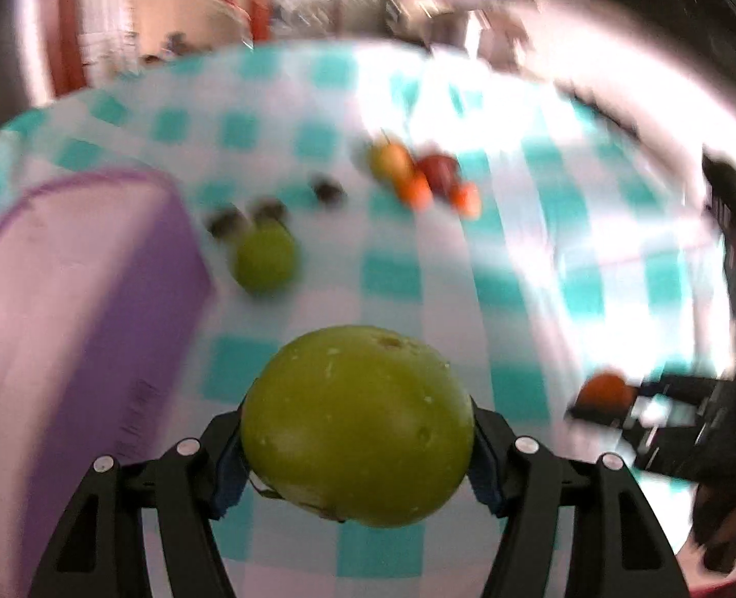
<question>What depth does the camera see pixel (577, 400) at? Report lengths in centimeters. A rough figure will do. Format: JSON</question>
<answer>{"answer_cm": 16}</answer>
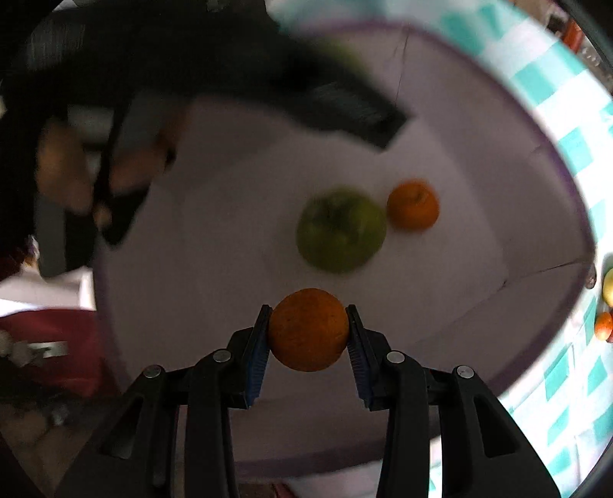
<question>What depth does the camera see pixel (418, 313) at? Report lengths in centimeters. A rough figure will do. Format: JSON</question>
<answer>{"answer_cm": 19}</answer>
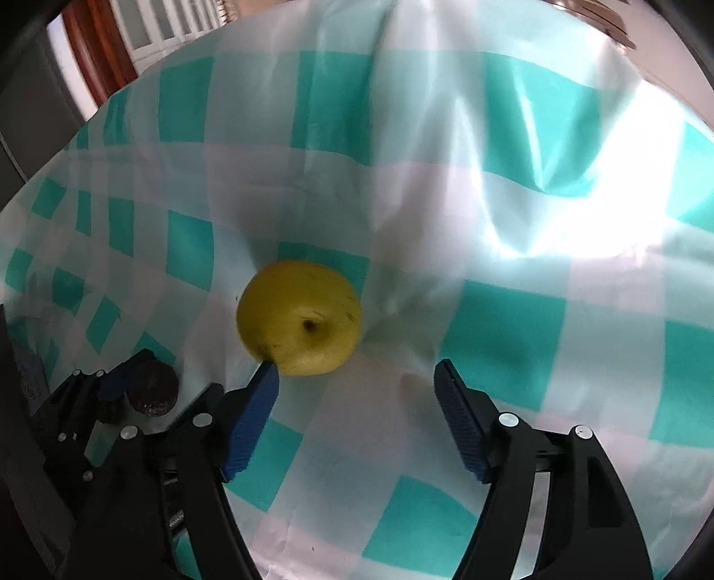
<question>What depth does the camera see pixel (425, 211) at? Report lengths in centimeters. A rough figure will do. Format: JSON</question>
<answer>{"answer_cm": 12}</answer>
